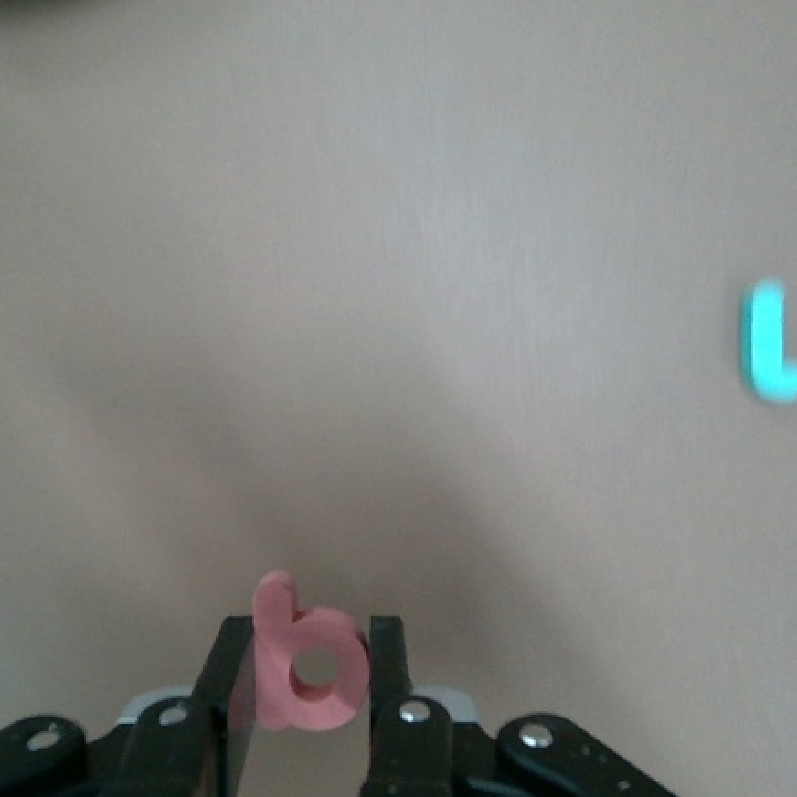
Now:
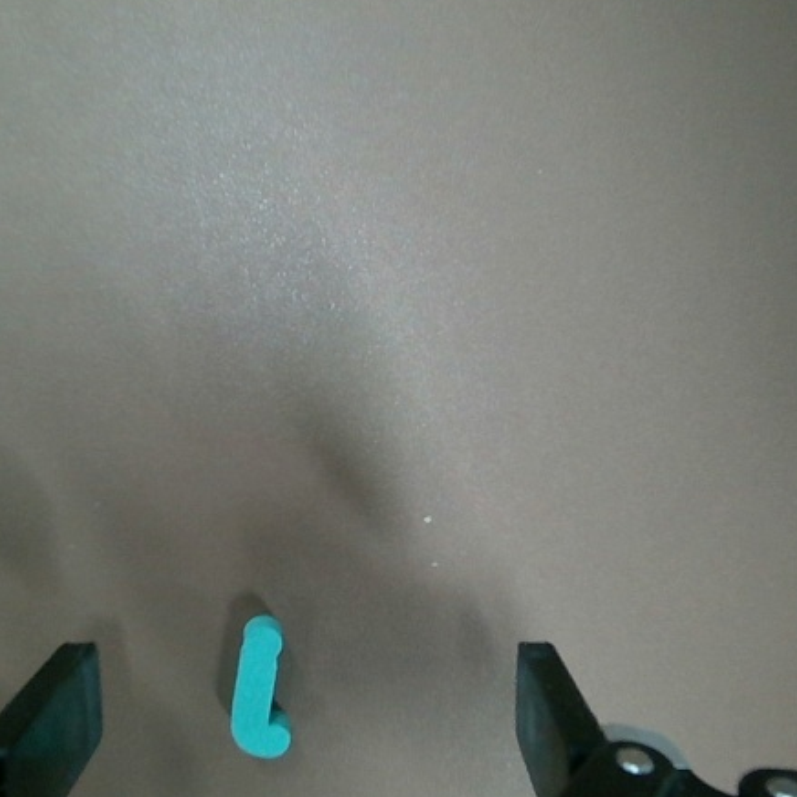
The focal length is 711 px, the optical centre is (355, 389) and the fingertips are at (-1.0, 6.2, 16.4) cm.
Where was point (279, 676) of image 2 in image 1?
[785, 329]
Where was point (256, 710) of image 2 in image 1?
[774, 355]
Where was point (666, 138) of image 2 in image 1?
out of view
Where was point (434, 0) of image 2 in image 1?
out of view
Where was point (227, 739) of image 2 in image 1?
[744, 395]
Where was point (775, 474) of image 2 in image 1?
out of view
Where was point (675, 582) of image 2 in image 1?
out of view
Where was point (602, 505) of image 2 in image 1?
out of view
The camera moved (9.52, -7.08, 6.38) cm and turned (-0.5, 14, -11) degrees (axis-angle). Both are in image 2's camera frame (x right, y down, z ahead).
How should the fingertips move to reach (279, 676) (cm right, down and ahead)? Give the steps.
Match in image 1: (785, 329)
Lens distortion: small
Corrected for the turn = (785, 329) rotated by (0.5, -14, 11) degrees = (579, 388)
Disparity in x = 579 - 279 = 300 px
Pixels from centre = 579 - 355 = 224 px
Depth = (focal length * move right - pixels from centre * move ahead) / disparity = (711 * 9.52 - 224 * 6.38) / 300 = (6768.72 - 1429.12) / 300 = 5339.6 / 300 = 17.8 cm
Right of the camera = (x - centre x) * depth / focal length = (279 - 355) * 17.8 / 711 = -1.9 cm
Down from the camera = (y - centre y) * depth / focal length = (676 - 389) * 17.8 / 711 = 7.2 cm
Offset = (right, down, depth) - fingertips = (-1.9, 7.2, 17.8) - (-1.0, 6.2, 16.4) = (-0.9, 1.0, 1.4) cm
If I closed now, would that point be between the fingertips? maybe
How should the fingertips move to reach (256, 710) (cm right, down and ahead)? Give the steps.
Match in image 1: (774, 355)
Lens distortion: small
Corrected for the turn = (774, 355) rotated by (0.5, -14, 11) degrees = (566, 409)
Disparity in x = 566 - 256 = 310 px
Pixels from centre = 566 - 355 = 211 px
Depth = (focal length * move right - pixels from centre * move ahead) / disparity = (711 * 9.52 - 211 * 6.38) / 310 = (6768.72 - 1346.18) / 310 = 5422.54 / 310 = 17.5 cm
Right of the camera = (x - centre x) * depth / focal length = (256 - 355) * 17.5 / 711 = -2.4 cm
Down from the camera = (y - centre y) * depth / focal length = (710 - 389) * 17.5 / 711 = 7.9 cm
Offset = (right, down, depth) - fingertips = (-2.4, 7.9, 17.5) - (-1.0, 6.2, 16.4) = (-1.4, 1.7, 1.1) cm
If I closed now, would that point be between the fingertips? maybe
